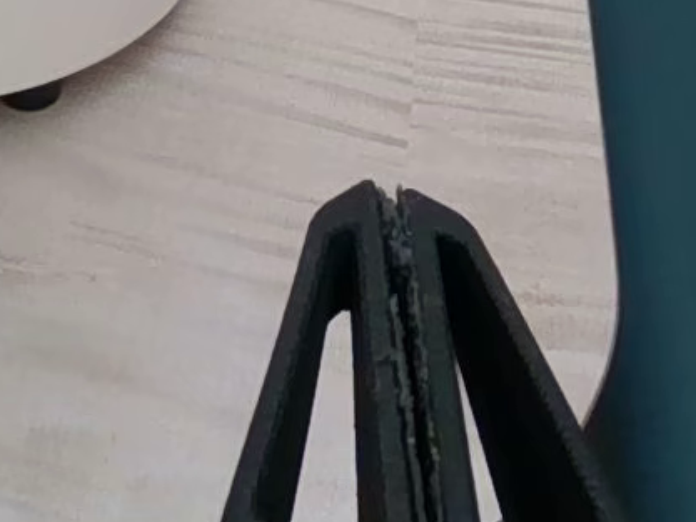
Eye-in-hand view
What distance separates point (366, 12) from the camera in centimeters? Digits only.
41.4
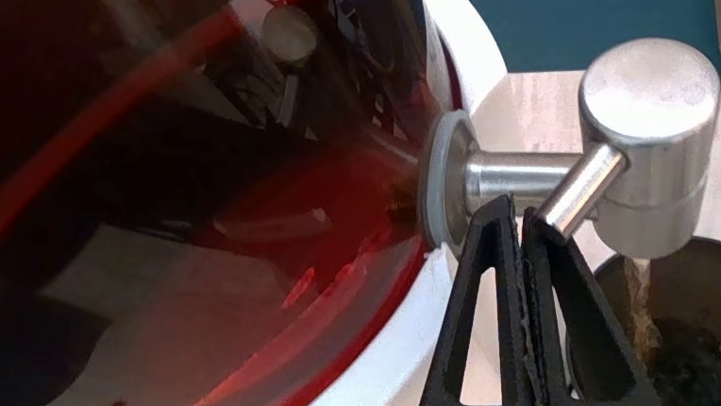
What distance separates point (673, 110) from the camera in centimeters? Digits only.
10.0
